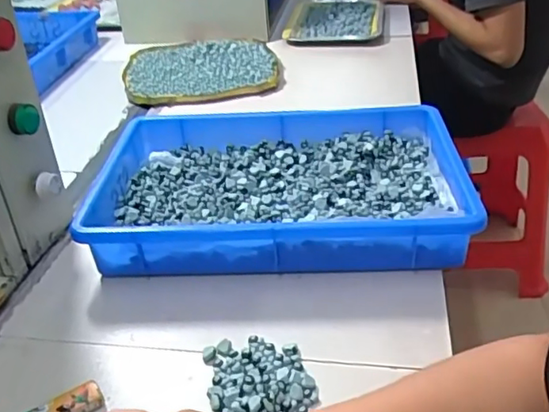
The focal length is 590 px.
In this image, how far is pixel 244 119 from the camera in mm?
717

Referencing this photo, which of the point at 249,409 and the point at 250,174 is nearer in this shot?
the point at 249,409

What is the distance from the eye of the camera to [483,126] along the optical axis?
1.38 meters

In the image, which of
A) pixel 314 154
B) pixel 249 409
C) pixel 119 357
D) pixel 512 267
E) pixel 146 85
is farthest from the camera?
pixel 512 267

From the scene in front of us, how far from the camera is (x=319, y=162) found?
693 millimetres

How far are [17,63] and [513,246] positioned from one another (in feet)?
4.55

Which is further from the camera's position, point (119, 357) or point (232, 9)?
point (232, 9)

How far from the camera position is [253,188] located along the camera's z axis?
0.66 meters

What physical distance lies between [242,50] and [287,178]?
493 mm

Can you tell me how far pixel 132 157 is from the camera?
70.8 cm

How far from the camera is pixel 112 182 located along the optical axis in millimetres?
635

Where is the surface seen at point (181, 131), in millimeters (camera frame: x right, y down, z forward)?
(-115, -93, 724)

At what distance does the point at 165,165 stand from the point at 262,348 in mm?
306

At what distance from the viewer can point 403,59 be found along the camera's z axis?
1.15m

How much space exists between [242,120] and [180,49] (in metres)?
0.46

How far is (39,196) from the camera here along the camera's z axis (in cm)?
58.0

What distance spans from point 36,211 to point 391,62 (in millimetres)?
790

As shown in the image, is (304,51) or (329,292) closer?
(329,292)

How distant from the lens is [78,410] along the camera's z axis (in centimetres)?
42.7

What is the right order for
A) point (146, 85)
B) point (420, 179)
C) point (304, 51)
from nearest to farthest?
point (420, 179)
point (146, 85)
point (304, 51)

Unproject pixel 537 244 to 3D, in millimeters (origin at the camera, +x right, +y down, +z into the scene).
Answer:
(713, 104, 1588)

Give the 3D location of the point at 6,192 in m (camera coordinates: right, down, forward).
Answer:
(-0.245, -0.013, 0.537)

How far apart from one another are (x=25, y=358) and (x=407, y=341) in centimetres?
31.2
